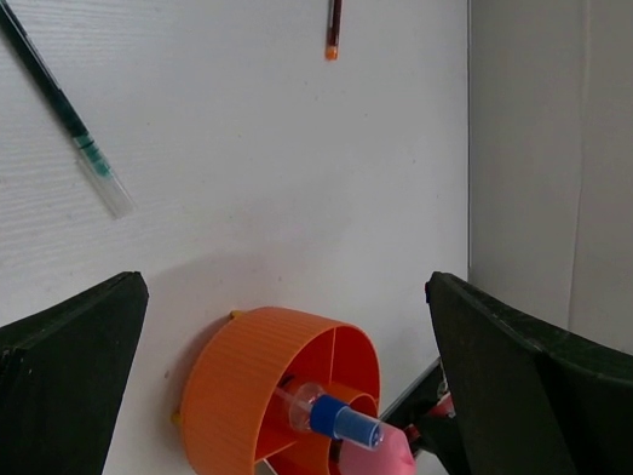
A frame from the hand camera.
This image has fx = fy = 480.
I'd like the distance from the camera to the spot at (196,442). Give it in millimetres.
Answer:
320 mm
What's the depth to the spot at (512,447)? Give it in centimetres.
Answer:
9.4 cm
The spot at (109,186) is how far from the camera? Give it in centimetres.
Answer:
29.1 cm
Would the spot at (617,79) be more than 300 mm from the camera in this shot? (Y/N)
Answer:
Y
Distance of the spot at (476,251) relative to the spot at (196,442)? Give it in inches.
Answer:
26.1 in
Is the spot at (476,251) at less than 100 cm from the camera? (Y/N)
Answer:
Y
